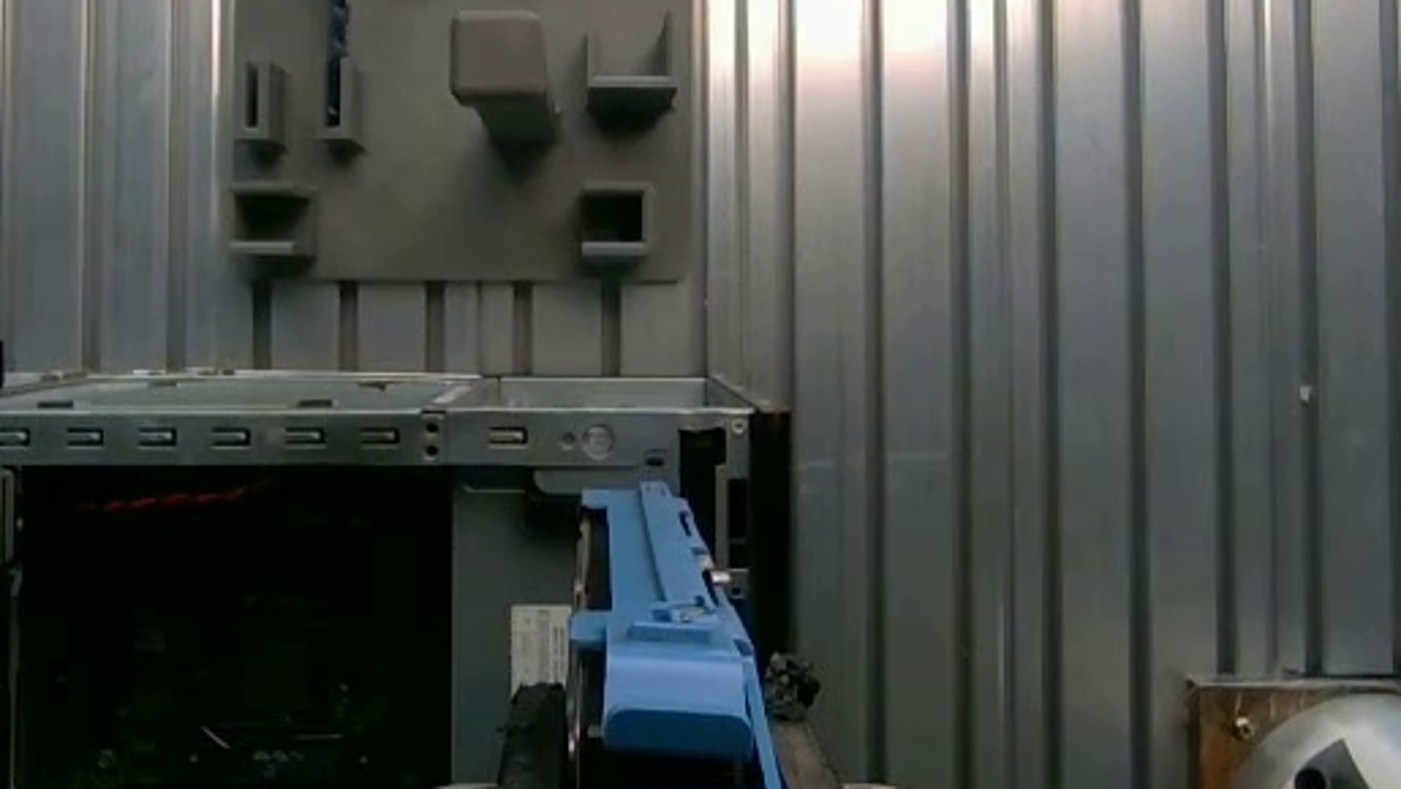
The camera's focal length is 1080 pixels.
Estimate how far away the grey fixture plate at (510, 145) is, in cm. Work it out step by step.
Physical size ≈ 20.6 cm
Opposite edges: (235, 39), (692, 39)
Apparent size = 692 − 235 = 457 px
Distance = focal length × physical size / apparent size = 1080 × 20.6 / 457 = 48.7 cm
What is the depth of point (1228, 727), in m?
0.471
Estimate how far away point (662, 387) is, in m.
0.471
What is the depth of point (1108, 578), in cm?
48.2
